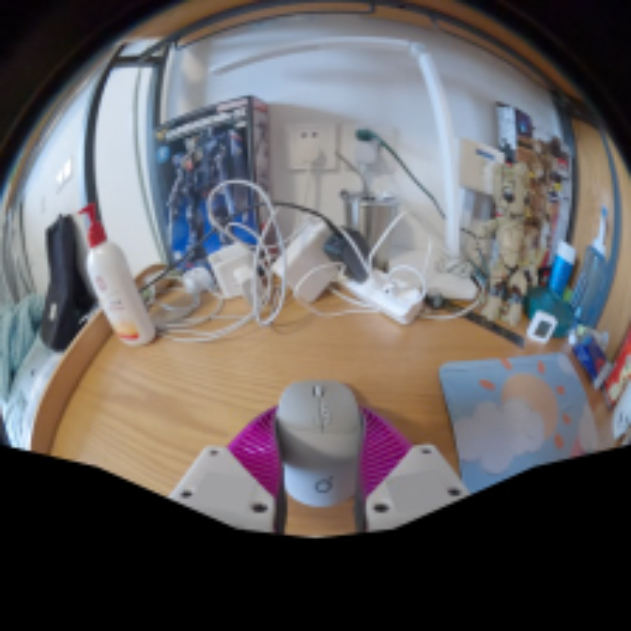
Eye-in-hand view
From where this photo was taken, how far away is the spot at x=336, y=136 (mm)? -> 319 mm
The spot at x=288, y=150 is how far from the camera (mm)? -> 341 mm
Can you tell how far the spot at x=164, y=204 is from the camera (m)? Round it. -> 0.34 m
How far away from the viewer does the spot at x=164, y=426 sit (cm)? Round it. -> 18 cm
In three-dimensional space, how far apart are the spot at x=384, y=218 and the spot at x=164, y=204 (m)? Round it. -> 0.36 m
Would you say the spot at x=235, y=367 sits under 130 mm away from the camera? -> no
